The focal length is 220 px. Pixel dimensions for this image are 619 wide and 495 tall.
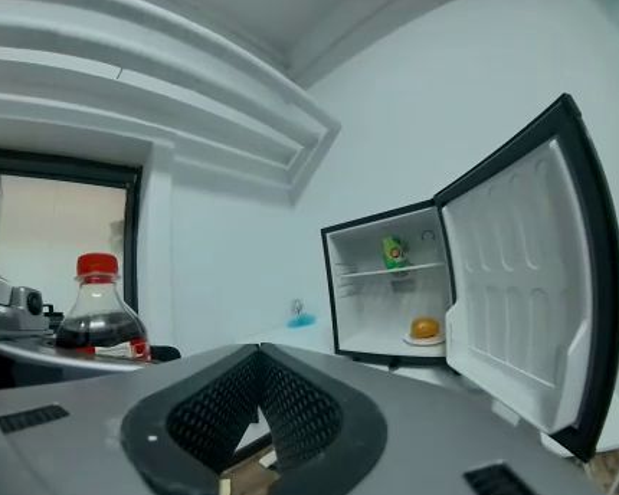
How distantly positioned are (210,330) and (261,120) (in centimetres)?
103.8

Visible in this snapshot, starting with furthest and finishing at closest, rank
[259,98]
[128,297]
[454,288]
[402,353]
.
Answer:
[259,98] > [128,297] > [402,353] > [454,288]

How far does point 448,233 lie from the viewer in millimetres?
458

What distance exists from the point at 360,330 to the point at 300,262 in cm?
56.0

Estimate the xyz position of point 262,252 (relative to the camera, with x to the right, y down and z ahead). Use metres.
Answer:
(-0.247, 0.028, 1.136)

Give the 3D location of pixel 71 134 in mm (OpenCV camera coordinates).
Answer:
(-909, -459, 473)

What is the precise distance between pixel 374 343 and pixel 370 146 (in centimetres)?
83.7

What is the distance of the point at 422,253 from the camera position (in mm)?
715

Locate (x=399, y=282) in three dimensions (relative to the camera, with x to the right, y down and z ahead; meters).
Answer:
(0.320, 0.123, 0.764)

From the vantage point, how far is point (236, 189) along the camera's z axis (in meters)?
1.045

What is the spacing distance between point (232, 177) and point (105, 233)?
0.673 metres

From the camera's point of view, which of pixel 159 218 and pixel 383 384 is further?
pixel 159 218

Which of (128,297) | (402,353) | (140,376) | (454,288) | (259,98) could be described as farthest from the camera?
(259,98)

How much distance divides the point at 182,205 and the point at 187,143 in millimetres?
313

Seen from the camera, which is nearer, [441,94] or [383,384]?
[383,384]

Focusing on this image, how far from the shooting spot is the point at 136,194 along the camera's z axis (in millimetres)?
778

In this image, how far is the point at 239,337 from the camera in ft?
3.255

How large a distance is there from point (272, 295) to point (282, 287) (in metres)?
0.086

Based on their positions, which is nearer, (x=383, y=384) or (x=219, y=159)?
(x=383, y=384)

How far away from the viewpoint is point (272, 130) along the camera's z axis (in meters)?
1.136

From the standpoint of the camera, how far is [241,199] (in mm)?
1058

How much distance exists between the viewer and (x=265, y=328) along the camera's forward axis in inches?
43.70

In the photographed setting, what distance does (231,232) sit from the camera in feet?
3.287
